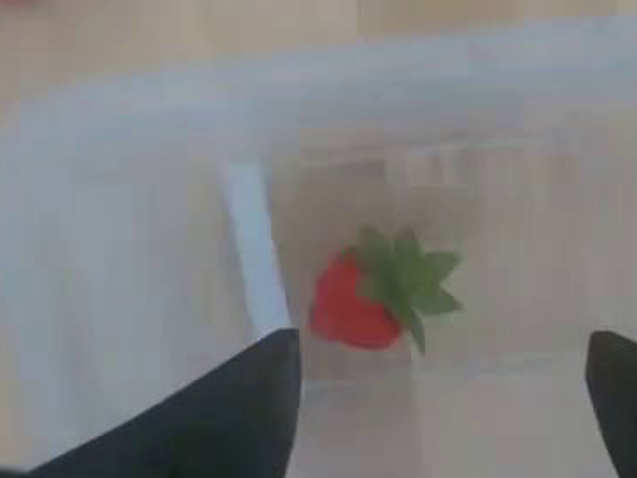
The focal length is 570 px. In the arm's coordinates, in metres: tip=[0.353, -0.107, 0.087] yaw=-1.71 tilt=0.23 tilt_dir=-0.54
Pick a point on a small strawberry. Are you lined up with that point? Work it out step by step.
Small strawberry: pixel (377, 291)
Where the gripper would land: (392, 292)
Offset right in the image ≈ -0.005 m
Offset up in the image ≈ 0.001 m
Image right, in the arm's axes = (cos(yaw), sin(yaw)) = (cos(-1.71), sin(-1.71)) = (-0.139, -0.990)
Image up, in the arm's axes = (-sin(yaw), cos(yaw)) = (0.990, -0.139)
Move = offset right · image right + offset up · image up = -0.005 · (-0.139, -0.990) + 0.001 · (0.990, -0.139) = (0.002, 0.005) m
Target = tip + move = (0.353, -0.107) + (0.002, 0.005) = (0.355, -0.102) m
Distance to move = √(0.002² + 0.005²) = 0.005 m
Lined up (within 0.02 m)? 0.005 < 0.02, so yes
